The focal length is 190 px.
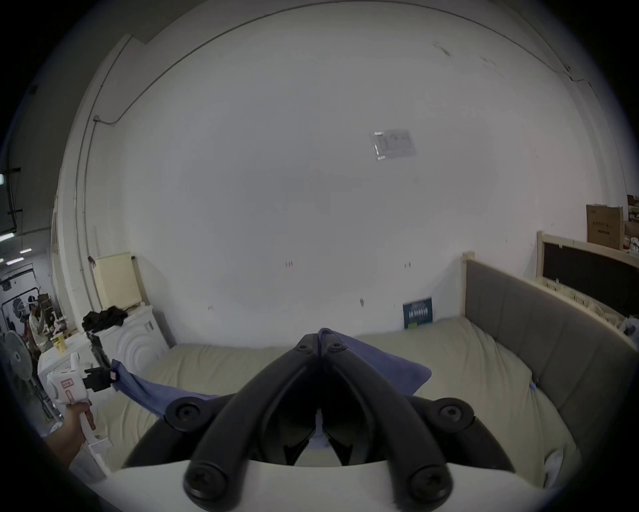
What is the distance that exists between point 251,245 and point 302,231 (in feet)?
1.00

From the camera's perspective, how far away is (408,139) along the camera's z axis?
0.80m

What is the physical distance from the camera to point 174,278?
1.14 metres

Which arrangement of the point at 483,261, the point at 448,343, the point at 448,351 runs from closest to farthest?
the point at 448,351 < the point at 448,343 < the point at 483,261

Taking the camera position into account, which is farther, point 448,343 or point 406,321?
point 406,321

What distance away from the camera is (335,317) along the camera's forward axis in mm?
1020

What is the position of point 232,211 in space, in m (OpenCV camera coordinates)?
(-0.502, -0.256, 0.991)

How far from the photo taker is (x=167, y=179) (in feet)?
3.34

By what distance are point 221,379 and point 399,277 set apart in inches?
42.17

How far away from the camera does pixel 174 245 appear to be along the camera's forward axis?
3.580 ft

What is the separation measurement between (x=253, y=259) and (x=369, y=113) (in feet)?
3.40

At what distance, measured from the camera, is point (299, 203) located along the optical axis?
93.7 cm

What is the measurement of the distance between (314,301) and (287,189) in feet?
2.02

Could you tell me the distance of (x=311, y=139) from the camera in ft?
2.85

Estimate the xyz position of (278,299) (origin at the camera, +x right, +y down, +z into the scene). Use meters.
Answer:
(-0.234, 0.245, 1.044)

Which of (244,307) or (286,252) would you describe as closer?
(286,252)

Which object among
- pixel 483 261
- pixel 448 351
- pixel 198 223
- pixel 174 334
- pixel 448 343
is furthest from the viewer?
pixel 174 334

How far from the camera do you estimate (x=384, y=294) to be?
965mm

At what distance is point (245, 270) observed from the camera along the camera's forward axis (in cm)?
104.1

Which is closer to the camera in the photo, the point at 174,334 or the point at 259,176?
the point at 259,176

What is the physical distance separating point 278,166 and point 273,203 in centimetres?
20.6

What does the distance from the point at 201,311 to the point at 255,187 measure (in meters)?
0.94

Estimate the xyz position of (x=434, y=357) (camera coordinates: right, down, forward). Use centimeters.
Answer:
(48.0, 42.2, 62.0)
